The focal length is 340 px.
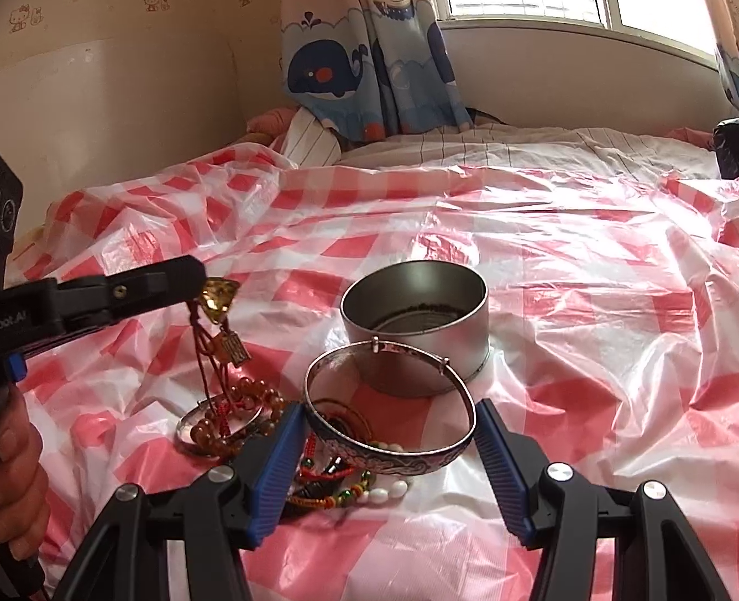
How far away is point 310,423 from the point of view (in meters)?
0.113

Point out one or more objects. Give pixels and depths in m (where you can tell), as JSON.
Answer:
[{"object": "red-cord amber bead string", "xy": [223, 390]}, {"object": "metal tin", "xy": [414, 325]}, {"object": "checked plastic sheet", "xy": [637, 340], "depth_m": 0.182}, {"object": "silver bangle", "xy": [388, 407]}]

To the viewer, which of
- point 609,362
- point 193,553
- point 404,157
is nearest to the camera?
point 193,553

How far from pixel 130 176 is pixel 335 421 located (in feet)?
3.272

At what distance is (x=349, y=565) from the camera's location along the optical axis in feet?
0.347

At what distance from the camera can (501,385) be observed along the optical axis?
0.198 metres

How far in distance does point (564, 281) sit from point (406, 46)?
37.11 inches

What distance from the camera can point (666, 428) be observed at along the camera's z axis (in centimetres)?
12.4

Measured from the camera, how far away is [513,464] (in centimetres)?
7.7

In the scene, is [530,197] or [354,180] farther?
[354,180]

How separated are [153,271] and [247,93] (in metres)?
1.362

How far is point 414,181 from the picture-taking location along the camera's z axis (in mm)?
578

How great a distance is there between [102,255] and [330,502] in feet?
1.306

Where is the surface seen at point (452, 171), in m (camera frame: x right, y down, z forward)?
(0.146, -0.233, 0.566)

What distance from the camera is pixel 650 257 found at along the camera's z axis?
25.7 centimetres

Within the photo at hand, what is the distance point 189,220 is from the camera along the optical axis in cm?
50.6

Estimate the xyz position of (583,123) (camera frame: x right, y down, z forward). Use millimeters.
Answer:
(683, -598, 842)

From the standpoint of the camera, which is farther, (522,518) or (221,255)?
(221,255)
